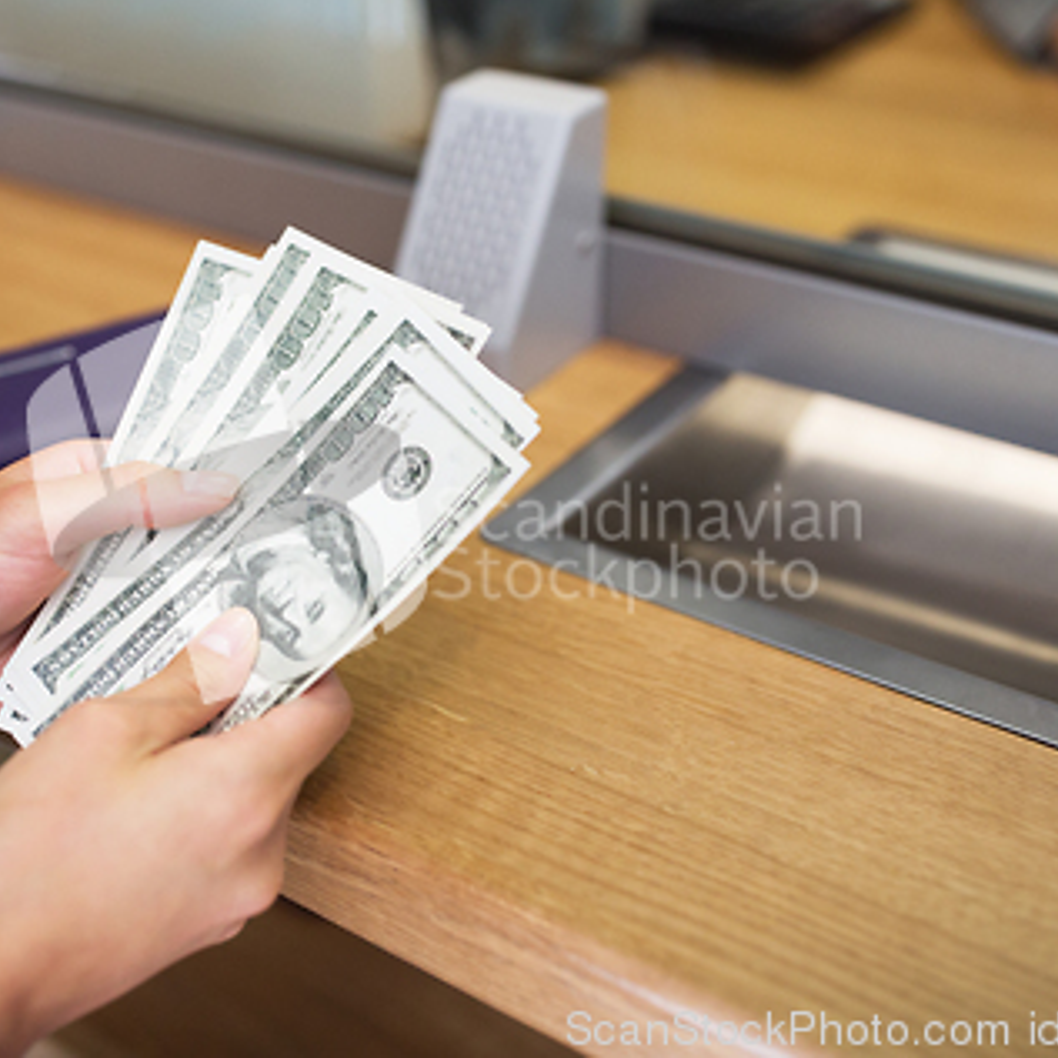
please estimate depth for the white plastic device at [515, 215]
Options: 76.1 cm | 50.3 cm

76.1 cm

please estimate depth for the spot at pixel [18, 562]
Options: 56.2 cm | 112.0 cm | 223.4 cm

56.2 cm

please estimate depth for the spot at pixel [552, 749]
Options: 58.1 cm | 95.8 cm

58.1 cm

